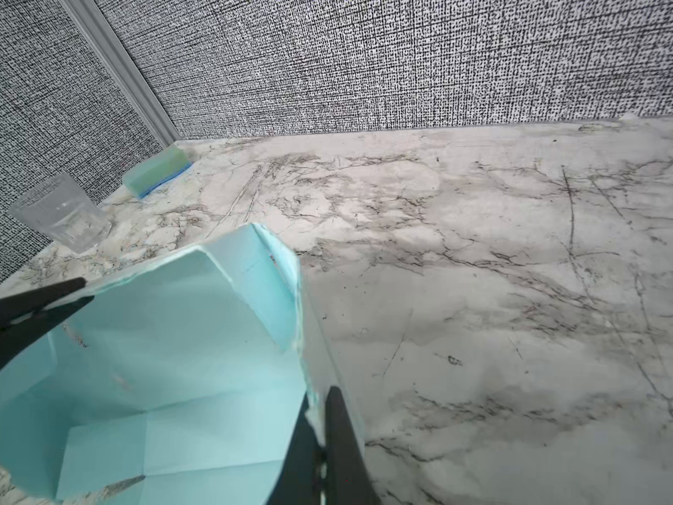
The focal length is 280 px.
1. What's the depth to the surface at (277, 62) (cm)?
44.9 centimetres
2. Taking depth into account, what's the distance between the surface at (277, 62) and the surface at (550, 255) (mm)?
454 millimetres
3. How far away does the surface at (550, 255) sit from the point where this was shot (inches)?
8.6 inches
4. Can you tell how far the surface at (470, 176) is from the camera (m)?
0.296 metres
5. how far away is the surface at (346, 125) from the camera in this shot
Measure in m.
0.469 metres
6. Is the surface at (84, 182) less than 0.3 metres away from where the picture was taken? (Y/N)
N
